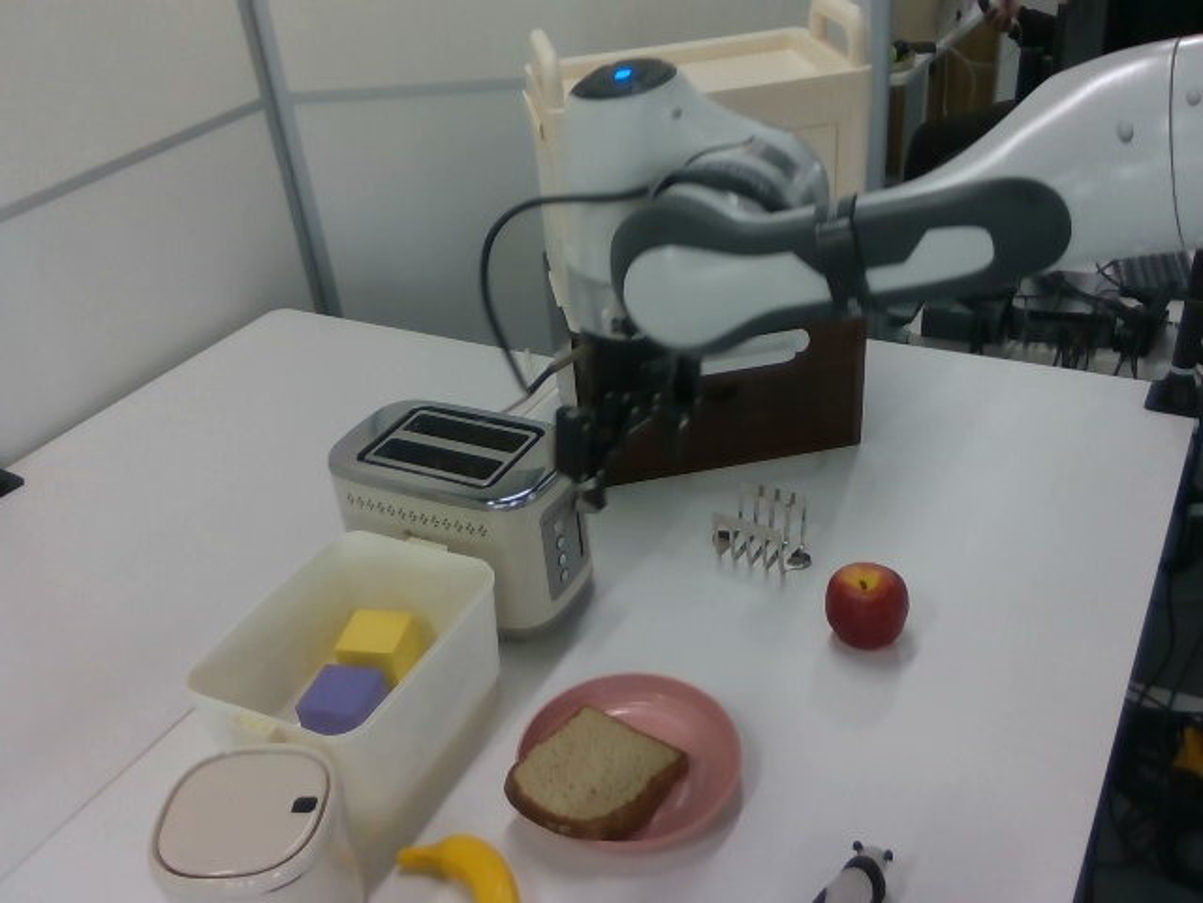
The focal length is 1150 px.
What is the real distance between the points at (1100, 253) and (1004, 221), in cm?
6.4
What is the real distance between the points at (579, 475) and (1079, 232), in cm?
41.6
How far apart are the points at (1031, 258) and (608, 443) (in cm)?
38.0
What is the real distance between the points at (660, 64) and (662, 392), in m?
0.259
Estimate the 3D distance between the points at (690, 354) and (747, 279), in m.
0.075
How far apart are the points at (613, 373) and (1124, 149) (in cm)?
38.6
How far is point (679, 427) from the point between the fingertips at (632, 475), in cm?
5.6
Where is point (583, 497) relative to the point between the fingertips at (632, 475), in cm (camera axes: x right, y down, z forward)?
-4.0, 1.8, -3.4
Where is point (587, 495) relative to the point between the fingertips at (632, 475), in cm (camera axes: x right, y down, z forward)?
-3.7, 1.6, -4.4
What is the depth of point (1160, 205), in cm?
57.5
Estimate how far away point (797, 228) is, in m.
0.623
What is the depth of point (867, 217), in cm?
60.6
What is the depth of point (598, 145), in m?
0.727
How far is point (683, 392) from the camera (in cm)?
95.9
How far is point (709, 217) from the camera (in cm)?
65.1
